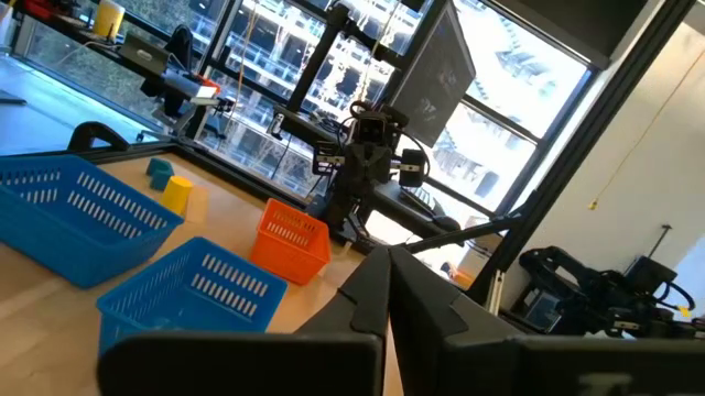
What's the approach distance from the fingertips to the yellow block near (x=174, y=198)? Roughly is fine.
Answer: ~35 centimeters.
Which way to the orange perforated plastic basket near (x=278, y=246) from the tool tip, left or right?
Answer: Left.
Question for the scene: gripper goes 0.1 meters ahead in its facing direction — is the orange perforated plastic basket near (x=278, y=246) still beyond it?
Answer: Yes.
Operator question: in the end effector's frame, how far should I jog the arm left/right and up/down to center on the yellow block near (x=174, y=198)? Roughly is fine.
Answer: Left by 26 centimeters, down by 10 centimeters.
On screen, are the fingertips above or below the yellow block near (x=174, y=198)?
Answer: Below.
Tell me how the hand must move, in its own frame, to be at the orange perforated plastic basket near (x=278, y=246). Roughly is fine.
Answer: Left by 12 centimeters, down by 17 centimeters, forward by 34 centimeters.
